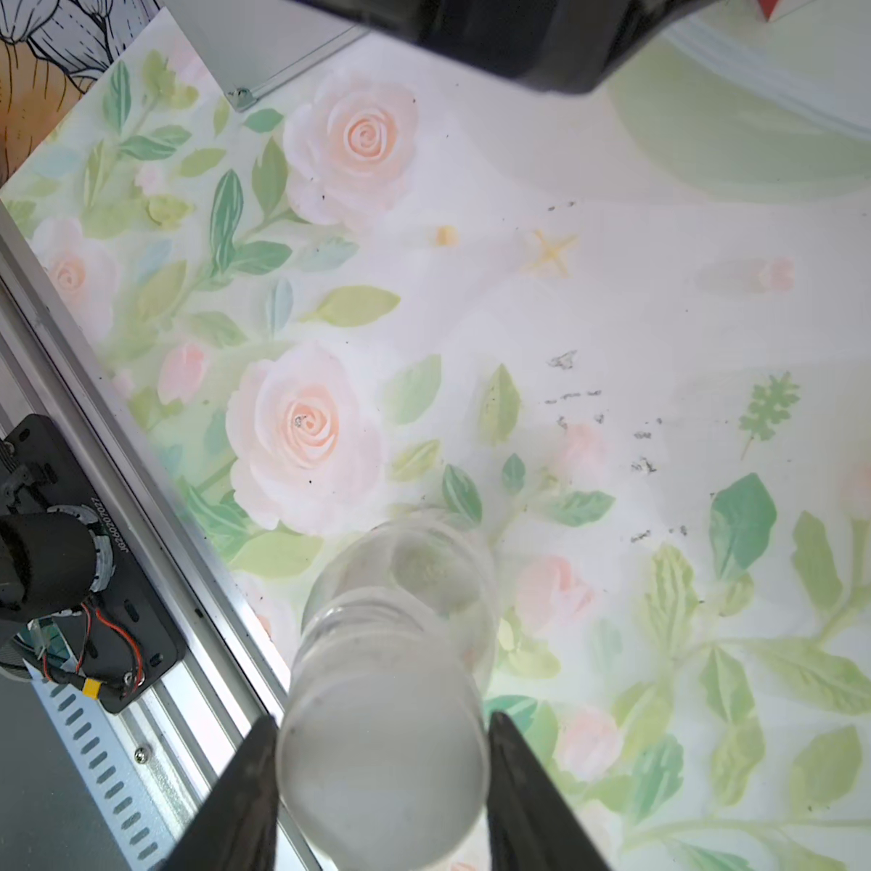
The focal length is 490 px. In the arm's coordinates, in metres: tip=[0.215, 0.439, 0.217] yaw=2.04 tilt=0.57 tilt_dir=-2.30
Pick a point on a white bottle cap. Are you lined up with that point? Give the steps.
White bottle cap: pixel (379, 777)
Going straight down, the gripper lands at: (384, 733)
Gap right in the picture ≈ 0.001 m
Gap up in the picture ≈ -0.003 m
Picture right, in the arm's axes = (cos(yaw), sin(yaw)) = (cos(2.04), sin(2.04)) = (-0.452, 0.892)
Picture up, in the arm's axes = (-sin(yaw), cos(yaw)) = (-0.892, -0.452)
Move = gap right × picture right + gap up × picture up = 0.001 × (-0.452, 0.892) + (-0.003) × (-0.892, -0.452) = (0.002, 0.002) m
Target = tip + move = (0.215, 0.439) + (0.002, 0.002) = (0.217, 0.441) m
Length of the move = √(0.002² + 0.002²) = 0.003 m
Lined up (within 0.02 m)? 0.003 < 0.02, so yes
